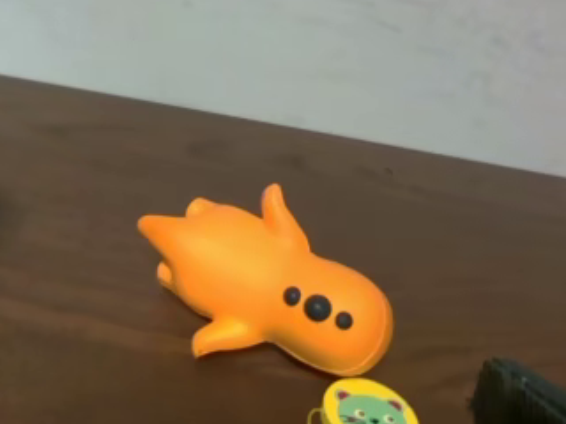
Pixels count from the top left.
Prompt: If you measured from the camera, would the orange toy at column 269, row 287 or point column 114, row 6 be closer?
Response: orange toy at column 269, row 287

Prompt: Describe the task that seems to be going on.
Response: possibly reaching for or picking up a toy

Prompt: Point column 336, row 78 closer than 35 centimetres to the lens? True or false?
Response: false

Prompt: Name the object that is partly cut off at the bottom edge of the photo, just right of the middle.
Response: yellow disc with a green animal face

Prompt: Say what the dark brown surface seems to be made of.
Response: It seems to be made of wood or a wood-look laminate.

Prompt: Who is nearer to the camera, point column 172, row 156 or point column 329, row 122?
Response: point column 172, row 156

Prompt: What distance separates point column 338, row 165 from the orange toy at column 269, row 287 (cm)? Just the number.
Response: 28.4

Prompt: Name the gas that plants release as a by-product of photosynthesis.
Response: oxygen

